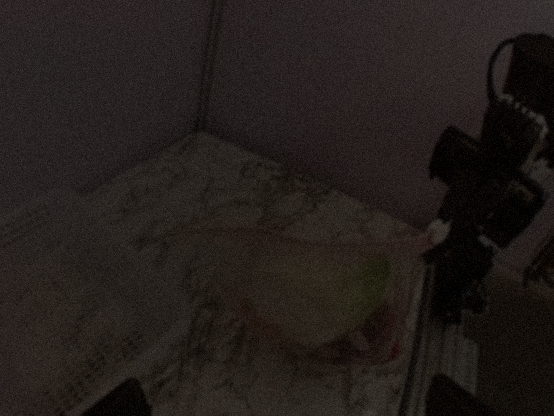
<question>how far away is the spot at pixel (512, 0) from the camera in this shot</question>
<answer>19 inches.</answer>
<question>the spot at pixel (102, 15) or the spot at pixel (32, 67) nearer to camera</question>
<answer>The spot at pixel (32, 67).</answer>
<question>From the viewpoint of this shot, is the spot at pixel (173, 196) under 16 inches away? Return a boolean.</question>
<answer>False</answer>
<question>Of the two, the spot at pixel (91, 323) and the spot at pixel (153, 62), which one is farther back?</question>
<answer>The spot at pixel (153, 62).</answer>
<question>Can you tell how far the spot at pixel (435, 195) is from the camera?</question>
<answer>30 inches.</answer>
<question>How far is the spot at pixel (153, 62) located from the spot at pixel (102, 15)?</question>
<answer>8 inches.</answer>
